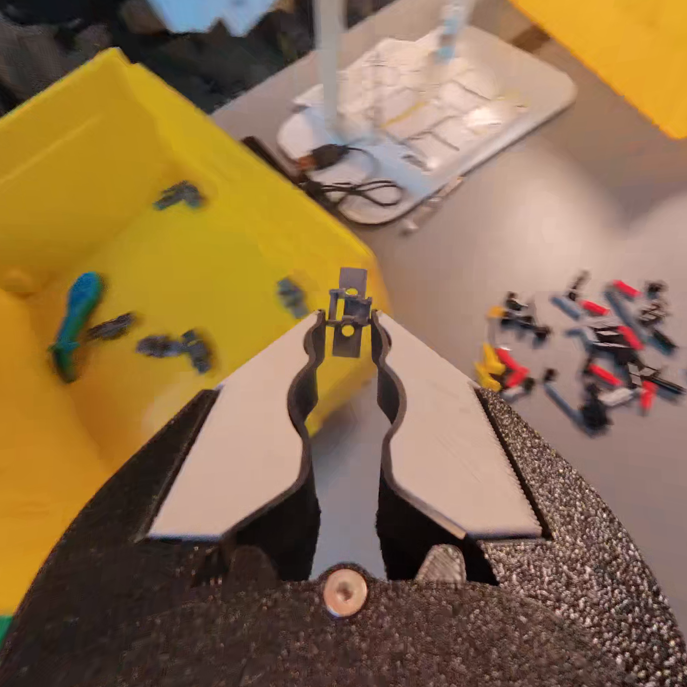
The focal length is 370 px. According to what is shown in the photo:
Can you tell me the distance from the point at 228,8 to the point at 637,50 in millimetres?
293

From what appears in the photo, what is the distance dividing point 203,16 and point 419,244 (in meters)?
0.179

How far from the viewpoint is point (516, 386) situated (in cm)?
22.2

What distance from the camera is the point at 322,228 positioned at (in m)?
0.178

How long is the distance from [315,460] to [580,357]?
174mm

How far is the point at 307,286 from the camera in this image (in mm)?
273

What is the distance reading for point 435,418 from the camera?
0.283ft

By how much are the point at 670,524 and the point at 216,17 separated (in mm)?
312

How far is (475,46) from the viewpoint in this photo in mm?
356

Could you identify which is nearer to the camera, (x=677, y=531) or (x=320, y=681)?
(x=320, y=681)

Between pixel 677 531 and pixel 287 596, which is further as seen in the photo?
pixel 677 531

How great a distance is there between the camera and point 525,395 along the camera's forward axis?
221 mm

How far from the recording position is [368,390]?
0.244 meters

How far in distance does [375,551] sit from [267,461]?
160 mm

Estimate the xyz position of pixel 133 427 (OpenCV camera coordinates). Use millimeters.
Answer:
(-146, 60, 266)

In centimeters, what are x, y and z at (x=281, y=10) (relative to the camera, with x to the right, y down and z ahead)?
(-27.8, -152.4, 178.2)

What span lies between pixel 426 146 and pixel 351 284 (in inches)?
8.10

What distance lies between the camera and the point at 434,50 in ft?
1.184

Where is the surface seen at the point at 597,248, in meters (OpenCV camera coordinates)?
(0.173, -0.064, 0.250)

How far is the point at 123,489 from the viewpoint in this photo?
2.79 inches
